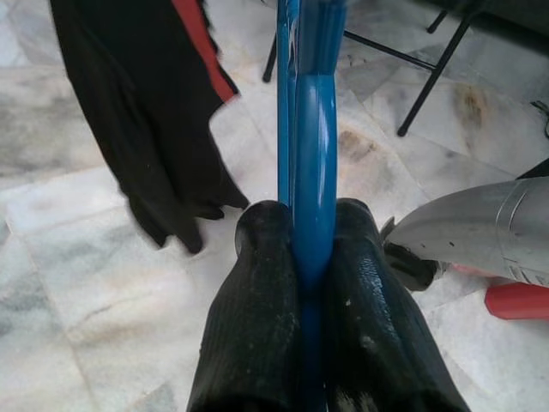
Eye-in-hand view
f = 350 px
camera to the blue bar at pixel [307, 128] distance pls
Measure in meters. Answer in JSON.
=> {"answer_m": 0.071}
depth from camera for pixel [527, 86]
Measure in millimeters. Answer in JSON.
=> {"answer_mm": 1070}
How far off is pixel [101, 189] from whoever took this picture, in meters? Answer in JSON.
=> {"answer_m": 0.814}
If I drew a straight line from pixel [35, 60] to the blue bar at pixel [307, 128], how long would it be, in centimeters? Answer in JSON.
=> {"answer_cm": 111.4}
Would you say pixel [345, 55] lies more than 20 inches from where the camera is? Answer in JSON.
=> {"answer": true}
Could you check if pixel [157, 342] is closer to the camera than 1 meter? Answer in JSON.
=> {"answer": true}
